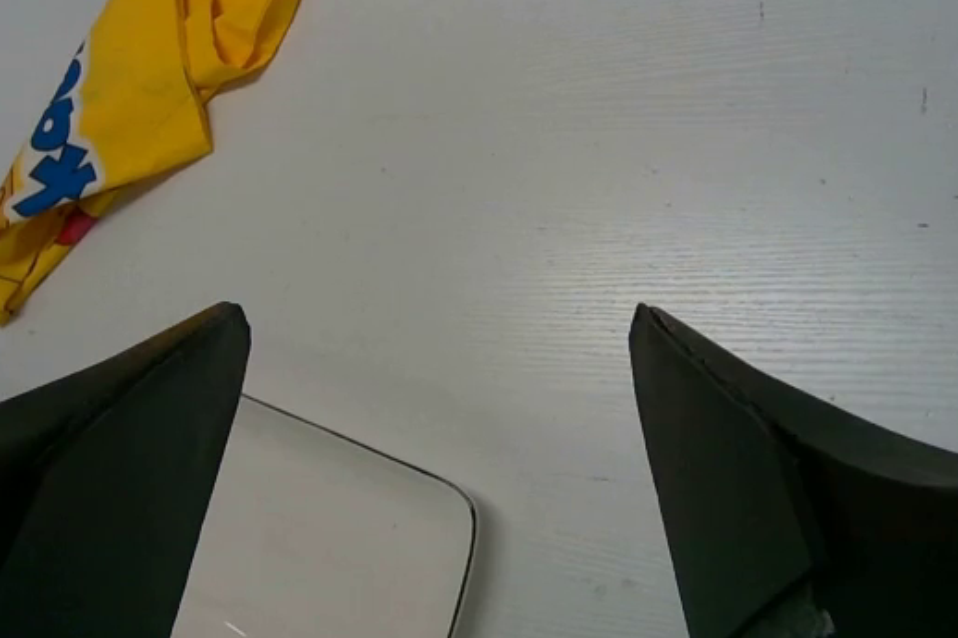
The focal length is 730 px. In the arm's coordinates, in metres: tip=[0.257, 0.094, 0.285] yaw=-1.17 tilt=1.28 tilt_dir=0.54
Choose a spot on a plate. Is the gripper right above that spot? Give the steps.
Plate: pixel (339, 552)
Spot straight below the gripper: (671, 440)
Offset right in the image ≈ -0.204 m
Offset up in the image ≈ -0.059 m
Image right, in the arm's axes = (cos(yaw), sin(yaw)) = (cos(-1.17), sin(-1.17)) = (0.390, -0.921)
Image up, in the arm's axes = (-sin(yaw), cos(yaw)) = (0.921, 0.390)
Move = offset right × image right + offset up × image up = -0.204 × (0.390, -0.921) + (-0.059) × (0.921, 0.390) = (-0.134, 0.165) m
Target = tip + move = (0.257, 0.094) + (-0.134, 0.165) = (0.123, 0.259) m
Distance to move = √((-0.134)² + 0.165²) = 0.213 m
Lined up (within 0.02 m)? 0.213 ≥ 0.02, so no
